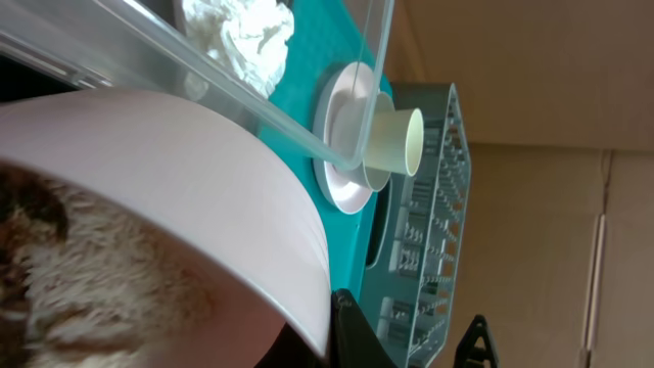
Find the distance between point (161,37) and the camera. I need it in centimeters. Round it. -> about 10 cm
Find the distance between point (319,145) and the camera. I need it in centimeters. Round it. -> about 17 cm
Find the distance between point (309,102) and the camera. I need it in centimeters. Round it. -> about 35 cm
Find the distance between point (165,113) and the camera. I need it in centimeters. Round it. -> about 8 cm
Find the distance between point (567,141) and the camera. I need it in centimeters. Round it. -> about 94 cm
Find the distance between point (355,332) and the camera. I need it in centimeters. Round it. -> about 7 cm
